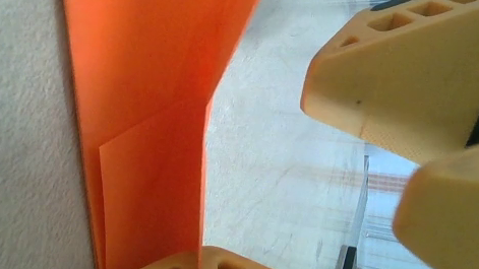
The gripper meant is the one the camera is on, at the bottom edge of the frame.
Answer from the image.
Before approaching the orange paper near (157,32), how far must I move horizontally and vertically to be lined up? left 8 millimeters, up 53 millimeters
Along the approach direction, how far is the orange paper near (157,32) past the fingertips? 11 millimeters
